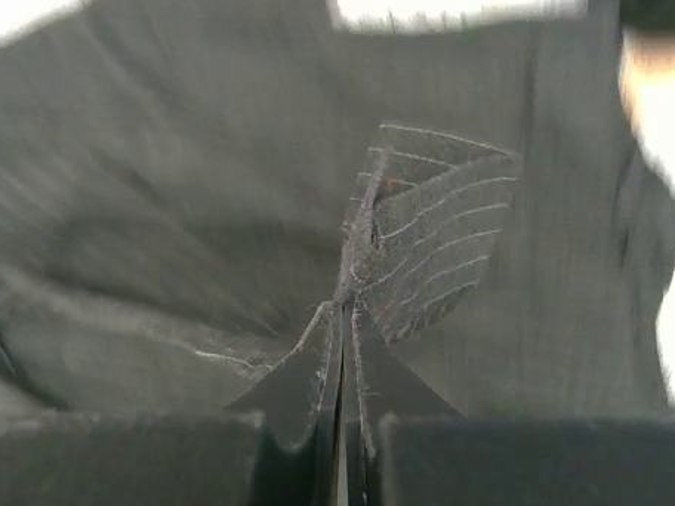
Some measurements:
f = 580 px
<question>Less than 62 cm from the camera: is that where pixel (264,213) is? (Y/N)</question>
<answer>Y</answer>
<question>Now determine: pixel (31,271) or pixel (625,299), which is farther from the camera?</question>
<answer>pixel (31,271)</answer>
<question>Tell me how far into the scene pixel (347,153) sits, measured from the camera. [centimetres] Digits only.</question>
<answer>33.3</answer>
<question>distance from camera to pixel (342,122) (centimetres)? Digits only.</question>
<answer>33.4</answer>
